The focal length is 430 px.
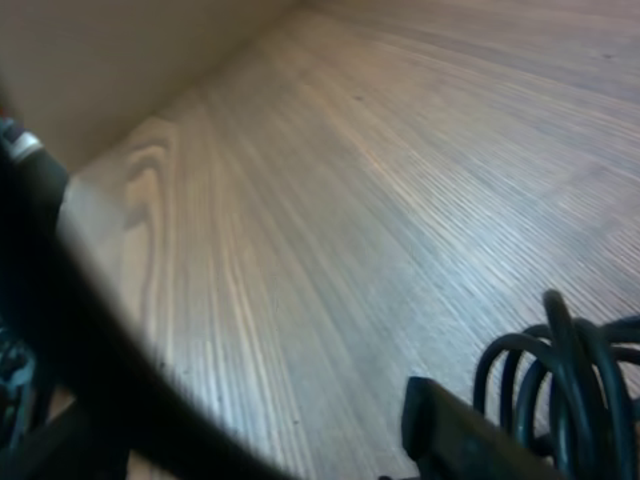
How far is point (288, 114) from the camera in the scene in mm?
492

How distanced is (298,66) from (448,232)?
1.224ft

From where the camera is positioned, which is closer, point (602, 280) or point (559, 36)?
point (602, 280)

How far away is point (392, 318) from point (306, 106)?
300mm

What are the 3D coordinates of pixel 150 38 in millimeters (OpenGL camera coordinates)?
(-279, 331, -679)

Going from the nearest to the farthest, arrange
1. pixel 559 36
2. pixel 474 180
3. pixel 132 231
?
pixel 474 180
pixel 559 36
pixel 132 231

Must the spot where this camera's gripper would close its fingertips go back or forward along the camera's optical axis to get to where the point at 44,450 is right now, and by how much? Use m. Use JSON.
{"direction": "back", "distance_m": 0.037}

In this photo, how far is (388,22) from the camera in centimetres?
51.4

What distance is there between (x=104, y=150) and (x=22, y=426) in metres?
0.554

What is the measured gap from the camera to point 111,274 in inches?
18.15

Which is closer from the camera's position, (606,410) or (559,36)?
(606,410)

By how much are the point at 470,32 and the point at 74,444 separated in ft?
1.495

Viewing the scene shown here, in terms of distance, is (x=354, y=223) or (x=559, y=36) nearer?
(x=354, y=223)

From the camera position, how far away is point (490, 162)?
0.305 m

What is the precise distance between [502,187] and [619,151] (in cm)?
6.3

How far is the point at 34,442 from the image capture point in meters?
0.058

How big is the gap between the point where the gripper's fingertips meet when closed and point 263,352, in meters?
0.204

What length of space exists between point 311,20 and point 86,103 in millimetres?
408

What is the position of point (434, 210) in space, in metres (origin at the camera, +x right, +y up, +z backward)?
(0.076, 0.020, -0.302)

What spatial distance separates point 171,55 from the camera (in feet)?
2.311

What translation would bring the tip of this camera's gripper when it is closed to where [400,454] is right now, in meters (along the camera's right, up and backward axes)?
(0.049, -0.069, -0.120)

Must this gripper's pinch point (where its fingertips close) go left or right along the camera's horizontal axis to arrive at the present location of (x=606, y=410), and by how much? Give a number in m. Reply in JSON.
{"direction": "right", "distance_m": 0.084}

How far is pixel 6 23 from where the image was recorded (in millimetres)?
607

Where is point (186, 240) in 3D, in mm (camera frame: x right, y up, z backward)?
(-137, -1, -428)

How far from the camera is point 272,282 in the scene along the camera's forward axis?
332 millimetres

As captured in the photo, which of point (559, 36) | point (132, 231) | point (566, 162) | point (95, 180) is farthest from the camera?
point (95, 180)

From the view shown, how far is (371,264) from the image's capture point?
0.974ft
